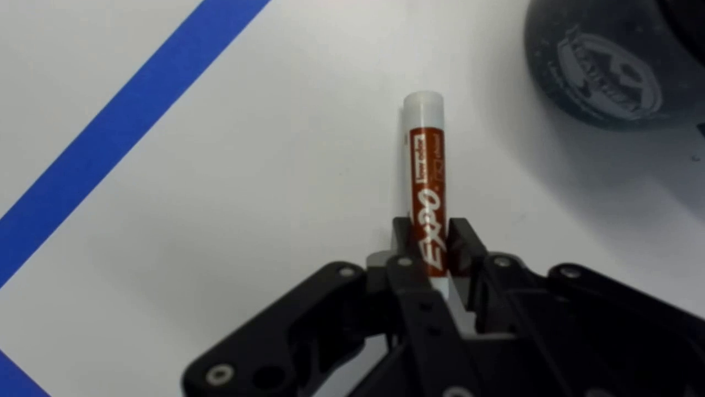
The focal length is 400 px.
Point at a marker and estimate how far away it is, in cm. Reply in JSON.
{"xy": [422, 113], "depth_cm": 17.8}
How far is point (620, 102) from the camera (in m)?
0.15
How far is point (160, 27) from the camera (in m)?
0.20
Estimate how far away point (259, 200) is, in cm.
20.3
